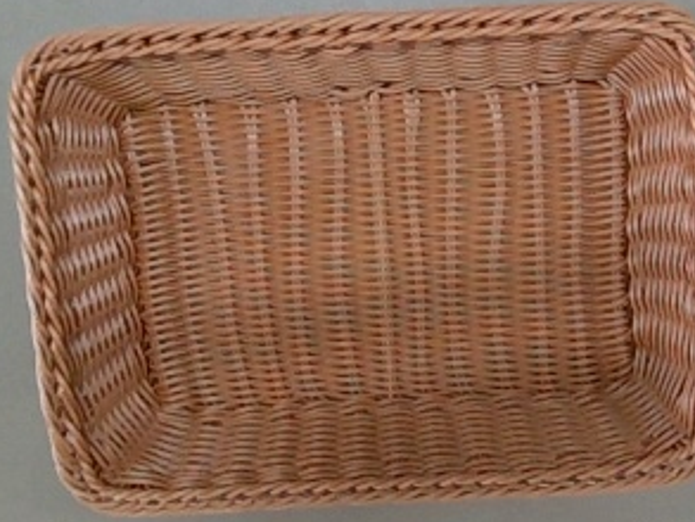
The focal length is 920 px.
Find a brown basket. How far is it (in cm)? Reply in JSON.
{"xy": [354, 255], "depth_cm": 50.9}
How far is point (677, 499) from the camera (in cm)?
53.0
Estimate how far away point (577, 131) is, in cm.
50.2
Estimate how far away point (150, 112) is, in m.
0.497
